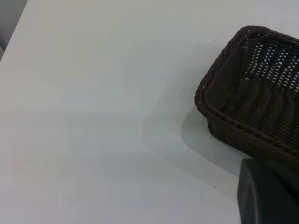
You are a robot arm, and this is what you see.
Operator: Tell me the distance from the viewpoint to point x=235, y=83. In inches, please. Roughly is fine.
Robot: 20 in
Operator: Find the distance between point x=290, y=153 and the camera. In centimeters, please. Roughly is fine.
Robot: 33 cm
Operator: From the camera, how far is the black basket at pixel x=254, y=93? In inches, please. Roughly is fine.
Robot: 20 in
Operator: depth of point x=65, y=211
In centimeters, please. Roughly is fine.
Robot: 40 cm
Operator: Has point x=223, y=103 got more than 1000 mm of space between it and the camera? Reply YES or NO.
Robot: NO
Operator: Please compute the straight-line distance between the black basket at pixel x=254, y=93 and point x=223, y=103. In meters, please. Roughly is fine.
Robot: 0.06 m
